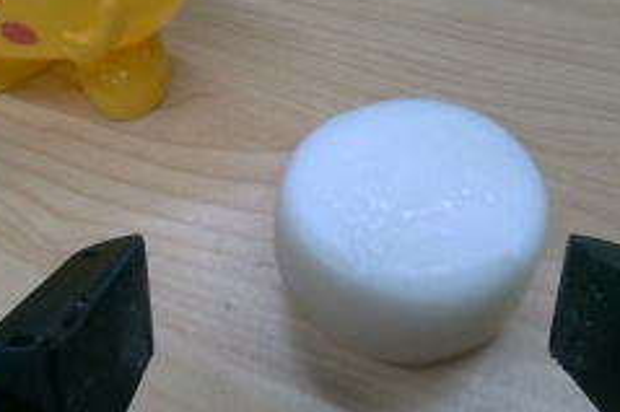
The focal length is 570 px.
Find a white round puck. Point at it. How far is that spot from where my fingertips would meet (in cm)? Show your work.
Where the fingertips would meet: at (349, 281), depth ≈ 11.2 cm
White round puck: at (413, 224), depth ≈ 12.6 cm
Forward = object depth - fingertip depth = 12.6 - 11.2 = 1.4 cm
Right of the fingertips ≈ 1.5 cm
Down from the fingertips ≈ -1.2 cm
Distance = √(forward² + right² + down²) = √(1.4² + 1.5² + (-1.2)²) = 2.4 cm
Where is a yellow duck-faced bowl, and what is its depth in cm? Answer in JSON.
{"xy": [16, 9], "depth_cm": 15.5}
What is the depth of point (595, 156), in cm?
18.1
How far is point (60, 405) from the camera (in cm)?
6.6
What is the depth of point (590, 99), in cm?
19.6
